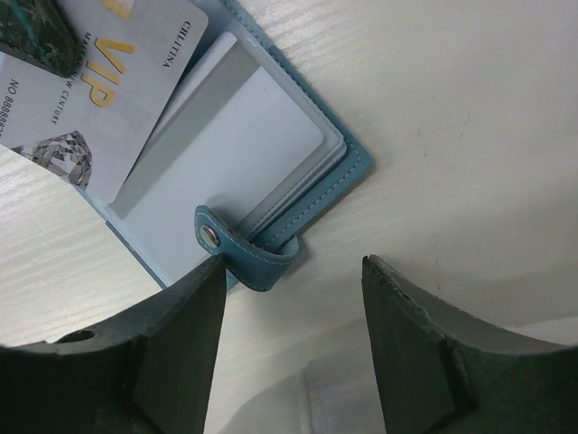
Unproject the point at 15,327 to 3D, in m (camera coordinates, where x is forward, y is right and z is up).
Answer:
(0.195, -0.136, -0.055)

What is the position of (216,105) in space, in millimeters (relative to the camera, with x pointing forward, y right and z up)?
(145, -27, 41)

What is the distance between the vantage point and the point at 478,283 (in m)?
0.147

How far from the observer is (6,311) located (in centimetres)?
19.5

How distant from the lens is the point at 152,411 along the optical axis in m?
0.074

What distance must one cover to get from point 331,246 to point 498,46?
92mm

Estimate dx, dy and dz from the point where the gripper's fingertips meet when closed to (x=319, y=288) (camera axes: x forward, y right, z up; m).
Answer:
(0.010, 0.011, -0.012)

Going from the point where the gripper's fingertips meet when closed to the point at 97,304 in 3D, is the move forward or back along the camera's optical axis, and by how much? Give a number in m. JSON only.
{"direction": "forward", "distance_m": 0.033}

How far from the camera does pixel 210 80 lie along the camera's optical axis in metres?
0.144

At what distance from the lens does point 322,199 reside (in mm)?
145

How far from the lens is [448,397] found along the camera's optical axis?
0.210 feet

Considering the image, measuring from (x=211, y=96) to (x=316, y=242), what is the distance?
69 mm

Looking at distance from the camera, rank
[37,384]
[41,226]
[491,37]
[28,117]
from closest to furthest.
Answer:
[37,384], [491,37], [28,117], [41,226]

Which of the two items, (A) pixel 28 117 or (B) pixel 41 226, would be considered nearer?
(A) pixel 28 117

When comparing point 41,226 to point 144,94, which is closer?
point 144,94

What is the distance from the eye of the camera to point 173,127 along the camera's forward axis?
5.89 inches

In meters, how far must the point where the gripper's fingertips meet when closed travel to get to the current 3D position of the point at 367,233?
0.031

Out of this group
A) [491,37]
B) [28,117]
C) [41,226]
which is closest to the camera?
[491,37]

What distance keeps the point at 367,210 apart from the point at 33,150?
0.136 m

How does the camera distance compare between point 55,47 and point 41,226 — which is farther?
point 41,226

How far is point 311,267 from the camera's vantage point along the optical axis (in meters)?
0.159

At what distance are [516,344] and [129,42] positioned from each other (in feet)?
0.485

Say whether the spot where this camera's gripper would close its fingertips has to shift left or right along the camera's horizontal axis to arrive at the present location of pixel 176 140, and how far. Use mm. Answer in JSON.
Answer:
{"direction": "left", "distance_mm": 45}

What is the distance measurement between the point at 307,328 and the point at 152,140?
0.098 metres

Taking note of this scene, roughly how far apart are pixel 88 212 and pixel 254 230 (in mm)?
80

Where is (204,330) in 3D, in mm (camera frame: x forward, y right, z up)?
(114, -24, -33)

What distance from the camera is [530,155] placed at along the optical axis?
13.6cm
